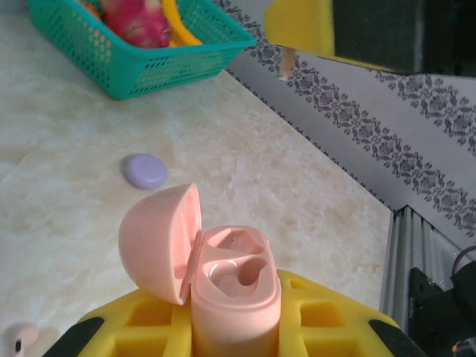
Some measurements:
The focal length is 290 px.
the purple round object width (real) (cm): 5
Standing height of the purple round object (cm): 2
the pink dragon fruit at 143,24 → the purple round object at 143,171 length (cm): 25
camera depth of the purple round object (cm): 34
